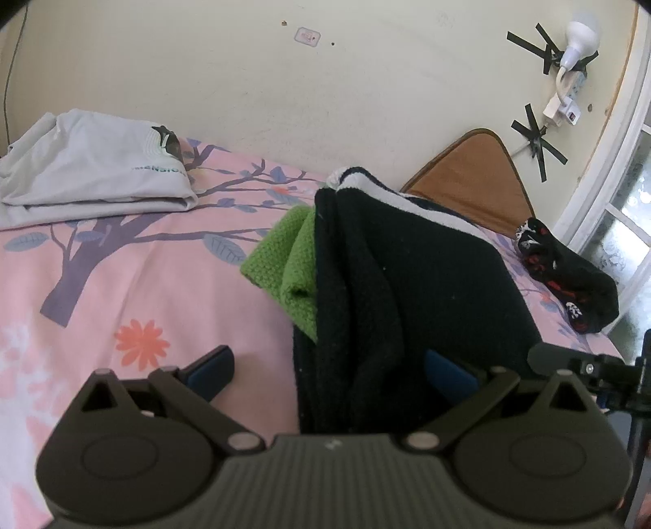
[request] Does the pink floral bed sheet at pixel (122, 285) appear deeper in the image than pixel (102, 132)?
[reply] nope
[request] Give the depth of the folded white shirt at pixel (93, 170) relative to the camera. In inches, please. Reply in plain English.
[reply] The folded white shirt at pixel (93, 170) has a depth from the camera of 7.9 inches.
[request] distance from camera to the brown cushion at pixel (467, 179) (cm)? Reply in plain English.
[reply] Relative to the camera, the brown cushion at pixel (467, 179) sits at a depth of 50.7 centimeters.
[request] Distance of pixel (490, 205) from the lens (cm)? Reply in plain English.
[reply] The distance from the camera to pixel (490, 205) is 54.9 centimeters.
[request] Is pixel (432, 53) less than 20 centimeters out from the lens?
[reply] nope
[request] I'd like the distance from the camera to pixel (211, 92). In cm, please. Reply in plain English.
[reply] Measured from the camera, pixel (211, 92) is 34.4 centimeters away.
